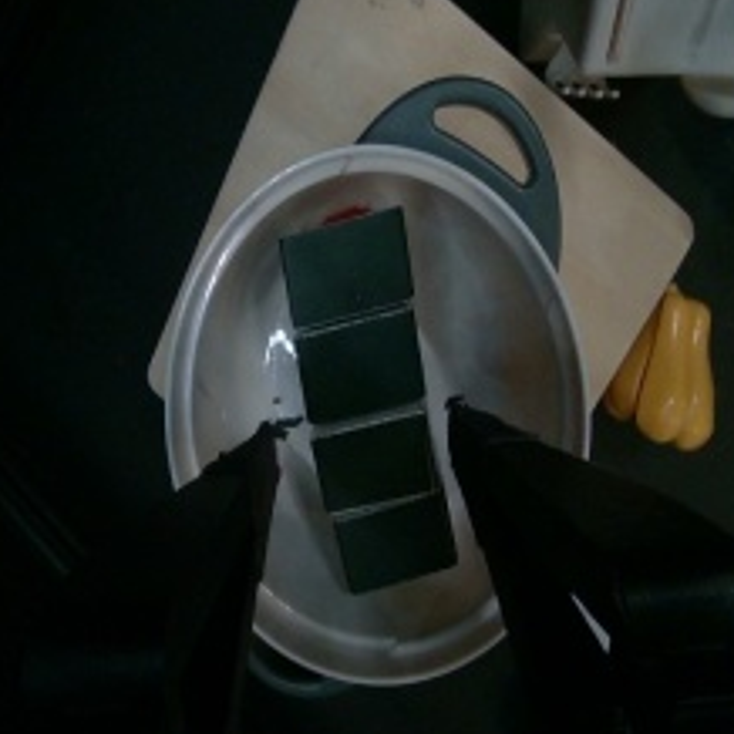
- From pixel x=648, y=15, how far is the pale cutting board at x=372, y=18?
A: 9.2 cm
B: 2.1 cm
C: 3.4 cm
D: 5.6 cm
- A
- How much farther from the viewer is pixel x=685, y=446 than the pale cutting board at x=372, y=18?
A: 9.3 cm
B: 4.5 cm
C: 2.2 cm
D: 19.2 cm
- A
- Which of pixel x=45, y=89 and pixel x=648, y=15 is the camera farther from?
A: pixel x=45, y=89
B: pixel x=648, y=15
- A
- How distant is pixel x=324, y=31 from pixel x=95, y=203?
A: 11.7 cm
B: 7.1 cm
C: 19.2 cm
- C
- Find the distance between pixel x=31, y=469 and the camera.
A: 33.7 cm
B: 64.0 cm
C: 231.9 cm
D: 121.8 cm
- A
- Where along the depth axis is pixel x=695, y=200, counting from the camera?
A: 27.5 cm
B: 17.6 cm
- A
